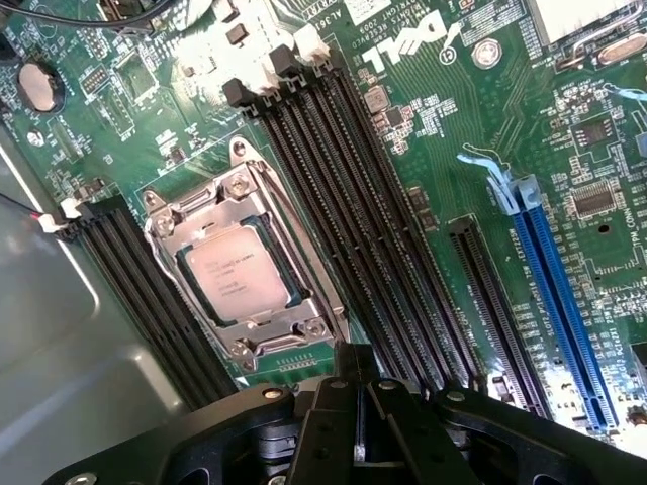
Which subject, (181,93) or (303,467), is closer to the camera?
(303,467)

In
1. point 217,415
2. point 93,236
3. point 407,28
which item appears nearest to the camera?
point 217,415

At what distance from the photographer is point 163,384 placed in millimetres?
238

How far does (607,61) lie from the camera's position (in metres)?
0.111

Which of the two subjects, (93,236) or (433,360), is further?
(93,236)

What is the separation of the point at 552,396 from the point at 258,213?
0.139 meters

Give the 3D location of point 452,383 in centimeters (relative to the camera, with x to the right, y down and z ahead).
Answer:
(5.4, 5.7, 16.6)

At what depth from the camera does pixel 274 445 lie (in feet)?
0.334

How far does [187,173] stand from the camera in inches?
6.92

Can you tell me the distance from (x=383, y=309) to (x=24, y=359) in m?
0.166

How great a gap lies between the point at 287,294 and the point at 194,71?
0.322 ft

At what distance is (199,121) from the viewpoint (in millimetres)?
164

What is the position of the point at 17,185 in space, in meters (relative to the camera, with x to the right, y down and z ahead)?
(-0.157, -0.032, 0.202)

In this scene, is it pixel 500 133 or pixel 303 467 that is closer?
pixel 303 467

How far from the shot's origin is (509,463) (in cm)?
8.9

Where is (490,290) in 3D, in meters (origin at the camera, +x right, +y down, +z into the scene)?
(0.058, 0.015, 0.138)

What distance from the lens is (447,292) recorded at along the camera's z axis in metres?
0.155

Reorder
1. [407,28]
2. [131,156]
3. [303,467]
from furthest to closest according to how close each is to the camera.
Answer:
[131,156] > [407,28] > [303,467]

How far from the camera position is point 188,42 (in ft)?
0.500

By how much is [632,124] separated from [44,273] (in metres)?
0.253

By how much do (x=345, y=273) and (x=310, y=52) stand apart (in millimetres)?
82

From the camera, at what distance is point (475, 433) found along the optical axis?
9.6cm

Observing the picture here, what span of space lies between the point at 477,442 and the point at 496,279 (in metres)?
0.065
